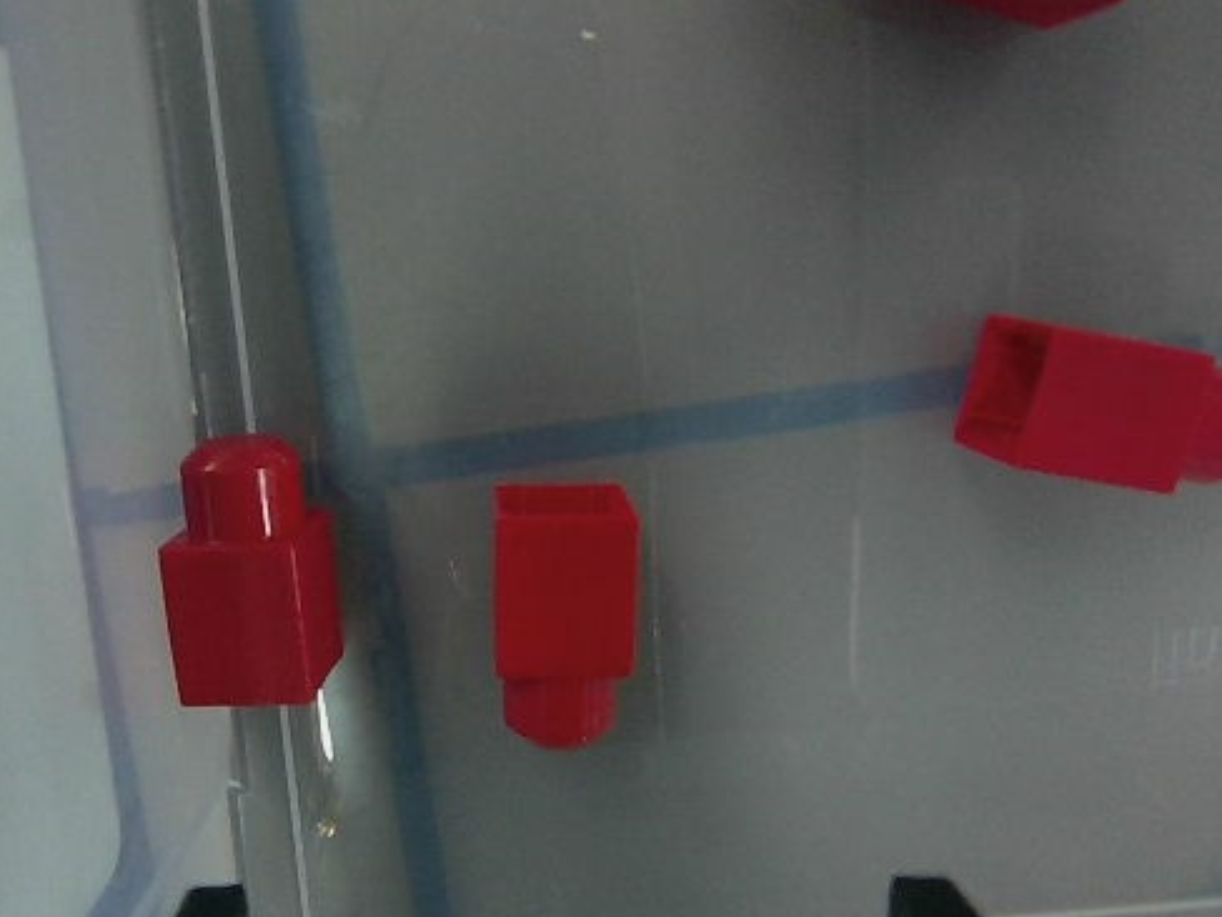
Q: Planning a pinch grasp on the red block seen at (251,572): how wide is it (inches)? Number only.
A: 1.6
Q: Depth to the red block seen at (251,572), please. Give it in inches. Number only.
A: 9.8
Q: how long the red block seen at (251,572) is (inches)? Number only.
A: 2.3
